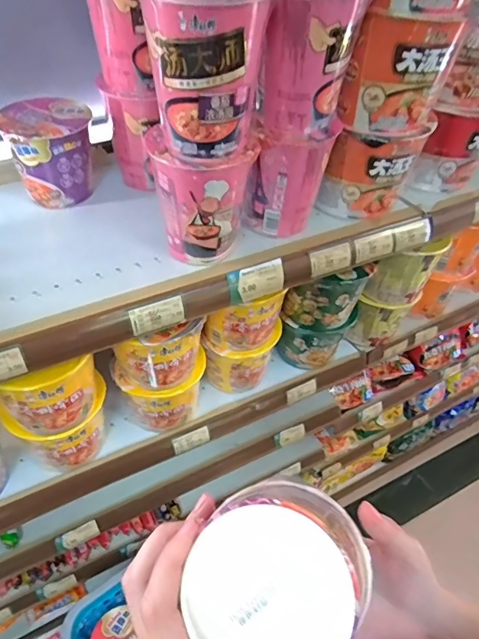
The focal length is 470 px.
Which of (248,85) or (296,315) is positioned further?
(296,315)

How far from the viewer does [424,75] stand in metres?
0.505

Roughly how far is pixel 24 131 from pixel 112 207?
127 millimetres

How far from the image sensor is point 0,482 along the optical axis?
0.577m

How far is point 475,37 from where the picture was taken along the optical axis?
56.1 cm

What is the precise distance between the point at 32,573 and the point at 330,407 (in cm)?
63.1

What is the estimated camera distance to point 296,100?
0.474m

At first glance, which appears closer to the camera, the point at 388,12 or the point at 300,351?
the point at 388,12

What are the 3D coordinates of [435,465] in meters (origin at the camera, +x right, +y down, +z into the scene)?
(0.754, 0.567, 1.775)

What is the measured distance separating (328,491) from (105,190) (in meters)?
1.053

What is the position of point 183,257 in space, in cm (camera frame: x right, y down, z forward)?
(-6.2, -6.5, 52.5)

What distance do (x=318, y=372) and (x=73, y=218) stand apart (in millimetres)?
444

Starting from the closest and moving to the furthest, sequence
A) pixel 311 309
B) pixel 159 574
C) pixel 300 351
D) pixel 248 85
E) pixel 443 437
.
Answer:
pixel 159 574 → pixel 248 85 → pixel 311 309 → pixel 300 351 → pixel 443 437

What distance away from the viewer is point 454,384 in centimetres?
129.5

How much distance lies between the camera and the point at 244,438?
86.6 cm

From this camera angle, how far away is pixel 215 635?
20.6 centimetres

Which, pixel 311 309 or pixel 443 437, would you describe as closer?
pixel 311 309

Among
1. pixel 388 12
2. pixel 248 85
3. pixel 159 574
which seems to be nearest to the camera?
pixel 159 574

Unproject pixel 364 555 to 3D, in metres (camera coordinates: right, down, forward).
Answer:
(0.078, 0.147, 0.279)

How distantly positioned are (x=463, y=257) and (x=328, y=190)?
13.17 inches

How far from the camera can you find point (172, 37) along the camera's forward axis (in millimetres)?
382

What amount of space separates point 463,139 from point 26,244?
55.2 cm

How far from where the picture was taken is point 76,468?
621 millimetres
